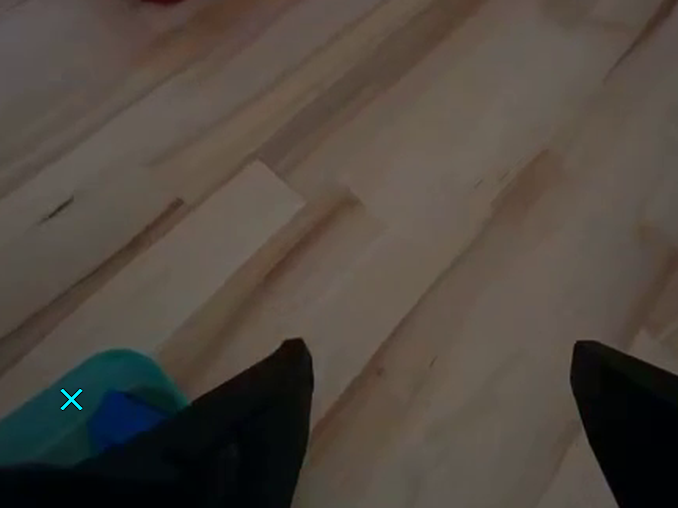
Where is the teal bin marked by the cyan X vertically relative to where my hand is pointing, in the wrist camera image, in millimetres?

Shift 66 millimeters down to line up.

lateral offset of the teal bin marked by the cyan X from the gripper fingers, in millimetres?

Probably 152 millimeters left.

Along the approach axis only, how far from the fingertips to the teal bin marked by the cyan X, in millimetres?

87 millimeters in the pointing direction.

